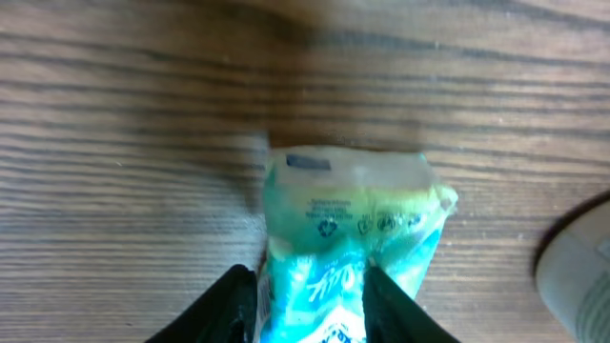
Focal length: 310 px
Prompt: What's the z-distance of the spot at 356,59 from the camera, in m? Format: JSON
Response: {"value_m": 0.086}

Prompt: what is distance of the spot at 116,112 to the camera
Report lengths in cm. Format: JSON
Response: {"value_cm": 9.0}

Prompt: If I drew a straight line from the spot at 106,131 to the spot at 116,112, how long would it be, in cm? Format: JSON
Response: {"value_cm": 0.8}

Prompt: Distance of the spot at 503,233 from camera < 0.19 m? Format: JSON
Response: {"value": true}

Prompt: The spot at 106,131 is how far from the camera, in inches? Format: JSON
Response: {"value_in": 3.7}

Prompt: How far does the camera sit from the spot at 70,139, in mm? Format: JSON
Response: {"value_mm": 94}

